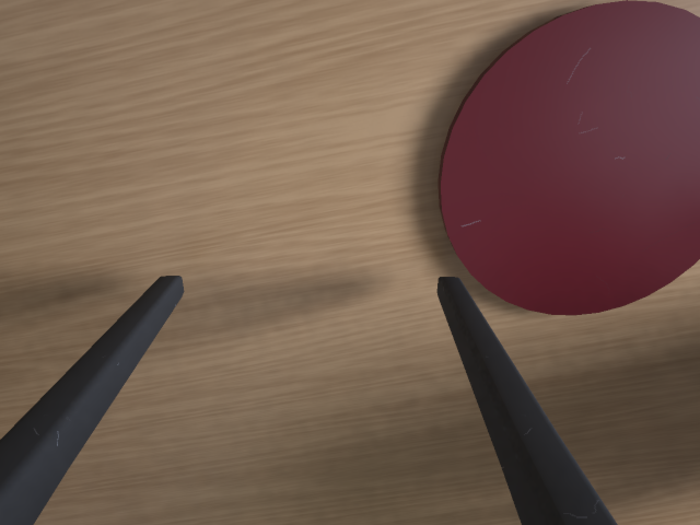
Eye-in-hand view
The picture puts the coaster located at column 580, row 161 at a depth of one hundred twenty-nine millimetres.
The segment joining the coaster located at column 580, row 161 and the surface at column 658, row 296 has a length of fifty-seven millimetres.
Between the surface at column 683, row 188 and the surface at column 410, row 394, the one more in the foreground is the surface at column 683, row 188.
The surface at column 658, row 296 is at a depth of one hundred fifty millimetres.
